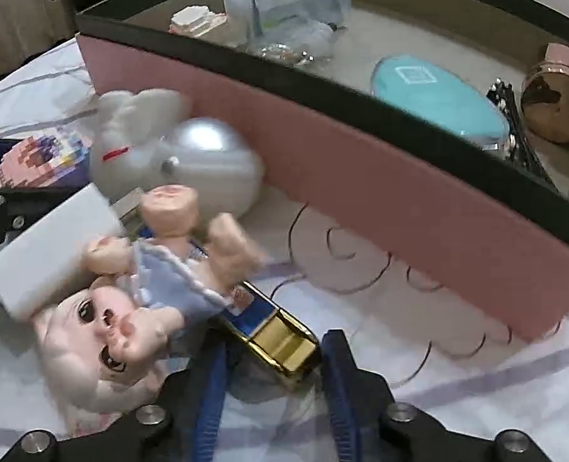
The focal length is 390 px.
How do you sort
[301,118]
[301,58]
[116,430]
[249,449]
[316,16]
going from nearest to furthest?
1. [116,430]
2. [249,449]
3. [301,118]
4. [301,58]
5. [316,16]

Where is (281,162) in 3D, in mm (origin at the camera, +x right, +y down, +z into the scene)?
(-1, -27, 152)

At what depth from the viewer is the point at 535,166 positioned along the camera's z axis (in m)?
0.154

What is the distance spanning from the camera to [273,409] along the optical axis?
0.363 feet

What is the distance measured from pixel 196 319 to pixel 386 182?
73mm

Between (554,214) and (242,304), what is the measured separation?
0.094 metres

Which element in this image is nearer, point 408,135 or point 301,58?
point 408,135

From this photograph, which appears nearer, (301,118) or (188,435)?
(188,435)

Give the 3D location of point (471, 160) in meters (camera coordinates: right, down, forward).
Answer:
(0.052, -0.020, 0.098)

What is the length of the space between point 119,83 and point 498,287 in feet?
0.693

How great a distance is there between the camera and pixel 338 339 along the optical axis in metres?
0.111

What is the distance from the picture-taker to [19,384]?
0.363 ft

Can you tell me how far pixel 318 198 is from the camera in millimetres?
152

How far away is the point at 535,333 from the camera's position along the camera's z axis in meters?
0.116

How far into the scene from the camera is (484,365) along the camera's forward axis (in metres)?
0.115

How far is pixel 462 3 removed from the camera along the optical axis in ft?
0.808

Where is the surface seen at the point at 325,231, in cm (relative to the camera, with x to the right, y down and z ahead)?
(1.6, 0.0, 15.2)

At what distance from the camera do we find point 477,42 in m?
0.258

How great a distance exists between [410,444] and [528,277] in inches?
2.80

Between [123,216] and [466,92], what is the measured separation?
144mm

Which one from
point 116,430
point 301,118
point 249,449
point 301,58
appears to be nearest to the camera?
point 116,430

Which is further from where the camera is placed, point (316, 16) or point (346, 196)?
point (316, 16)

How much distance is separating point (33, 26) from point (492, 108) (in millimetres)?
2626
